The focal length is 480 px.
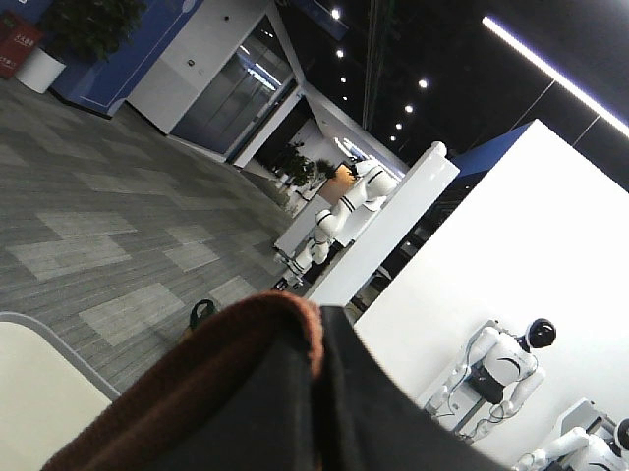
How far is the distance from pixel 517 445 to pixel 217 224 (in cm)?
345.5

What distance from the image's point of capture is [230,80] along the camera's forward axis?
739.8 centimetres

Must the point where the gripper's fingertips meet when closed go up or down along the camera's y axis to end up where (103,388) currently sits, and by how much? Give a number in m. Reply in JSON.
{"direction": "down", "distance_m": 0.182}

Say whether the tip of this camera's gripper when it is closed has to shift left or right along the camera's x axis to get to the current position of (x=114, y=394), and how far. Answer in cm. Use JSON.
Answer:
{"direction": "left", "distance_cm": 24.1}

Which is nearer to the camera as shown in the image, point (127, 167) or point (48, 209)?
point (48, 209)

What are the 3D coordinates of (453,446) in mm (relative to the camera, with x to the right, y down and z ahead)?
(18, 30, 64)

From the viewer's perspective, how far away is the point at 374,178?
1764mm

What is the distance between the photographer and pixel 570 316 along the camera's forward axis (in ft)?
9.08

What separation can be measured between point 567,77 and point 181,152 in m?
4.93

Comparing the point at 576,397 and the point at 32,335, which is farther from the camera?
the point at 576,397

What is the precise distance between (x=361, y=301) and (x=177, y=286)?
209.1 cm

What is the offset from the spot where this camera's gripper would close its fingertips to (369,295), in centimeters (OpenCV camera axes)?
(55.9, 78.2, 469.2)

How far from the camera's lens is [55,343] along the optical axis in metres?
0.60

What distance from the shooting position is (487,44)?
468.2cm

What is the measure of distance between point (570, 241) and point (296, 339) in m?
3.20

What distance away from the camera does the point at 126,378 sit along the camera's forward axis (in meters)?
2.14

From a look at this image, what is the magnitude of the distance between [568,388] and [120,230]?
2959mm

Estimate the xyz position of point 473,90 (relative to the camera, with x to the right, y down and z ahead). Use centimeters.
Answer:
(180.0, -138.5, 547.0)

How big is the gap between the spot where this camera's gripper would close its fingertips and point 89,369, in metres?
0.58

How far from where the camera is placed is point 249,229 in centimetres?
582.6

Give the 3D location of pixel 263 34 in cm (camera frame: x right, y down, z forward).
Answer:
(-73.5, -270.1, 733.0)

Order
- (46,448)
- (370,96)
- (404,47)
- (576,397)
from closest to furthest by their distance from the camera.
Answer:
(46,448) → (576,397) → (404,47) → (370,96)

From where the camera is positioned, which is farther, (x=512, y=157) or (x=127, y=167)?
(x=127, y=167)

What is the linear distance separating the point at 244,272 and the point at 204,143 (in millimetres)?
3790

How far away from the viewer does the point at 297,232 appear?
6408mm

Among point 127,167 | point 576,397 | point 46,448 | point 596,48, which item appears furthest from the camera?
point 127,167

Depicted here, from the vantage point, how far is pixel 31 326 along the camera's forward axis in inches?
23.27
